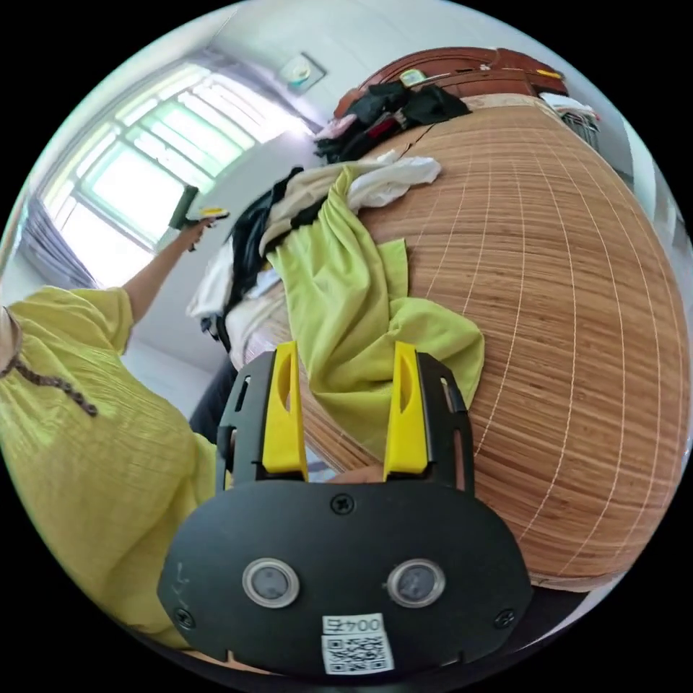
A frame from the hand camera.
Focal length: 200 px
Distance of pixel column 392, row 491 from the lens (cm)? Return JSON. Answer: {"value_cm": 4.7}
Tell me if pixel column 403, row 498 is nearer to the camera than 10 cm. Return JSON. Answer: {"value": true}
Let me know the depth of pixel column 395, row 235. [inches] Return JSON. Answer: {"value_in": 10.1}
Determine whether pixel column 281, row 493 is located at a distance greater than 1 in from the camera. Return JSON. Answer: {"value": true}
